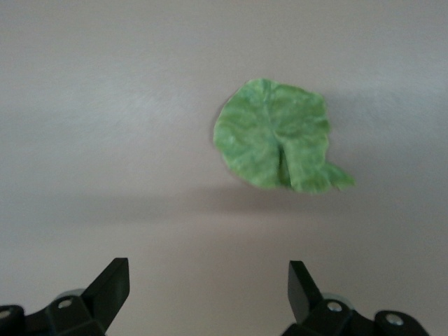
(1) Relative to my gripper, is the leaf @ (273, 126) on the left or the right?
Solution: right
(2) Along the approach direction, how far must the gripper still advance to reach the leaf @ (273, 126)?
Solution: around 119 mm
